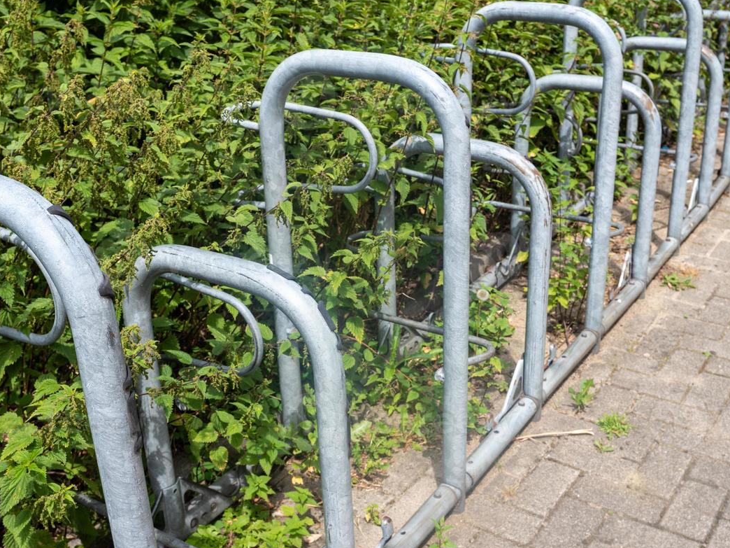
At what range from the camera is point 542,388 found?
3.72 m

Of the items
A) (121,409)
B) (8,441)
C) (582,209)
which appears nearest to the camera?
(121,409)

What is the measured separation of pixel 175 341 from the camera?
2866mm

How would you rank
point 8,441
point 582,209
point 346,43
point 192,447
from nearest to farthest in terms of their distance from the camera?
point 8,441, point 192,447, point 346,43, point 582,209

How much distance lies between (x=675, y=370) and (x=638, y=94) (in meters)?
1.21

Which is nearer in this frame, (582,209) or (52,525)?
(52,525)

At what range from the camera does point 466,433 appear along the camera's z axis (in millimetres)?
3151

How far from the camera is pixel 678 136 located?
4804 millimetres

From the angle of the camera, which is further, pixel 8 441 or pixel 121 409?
pixel 8 441

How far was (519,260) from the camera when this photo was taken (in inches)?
192

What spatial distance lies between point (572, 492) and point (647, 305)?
159 cm

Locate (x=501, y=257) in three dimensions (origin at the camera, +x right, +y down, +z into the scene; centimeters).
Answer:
(69, -8, 490)

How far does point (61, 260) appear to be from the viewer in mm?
1632

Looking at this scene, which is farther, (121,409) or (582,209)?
(582,209)

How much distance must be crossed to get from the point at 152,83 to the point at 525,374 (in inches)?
71.1

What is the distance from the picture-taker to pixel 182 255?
230 centimetres

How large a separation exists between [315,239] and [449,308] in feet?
1.95

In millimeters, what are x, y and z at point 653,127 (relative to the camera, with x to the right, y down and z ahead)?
(1264, -643, 4258)

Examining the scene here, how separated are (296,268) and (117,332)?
4.84 ft

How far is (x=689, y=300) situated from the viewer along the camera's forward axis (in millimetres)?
4718

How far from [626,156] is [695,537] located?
293 centimetres

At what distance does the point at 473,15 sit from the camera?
378 centimetres

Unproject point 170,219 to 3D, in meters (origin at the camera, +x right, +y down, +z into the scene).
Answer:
(-0.56, -0.16, 2.78)
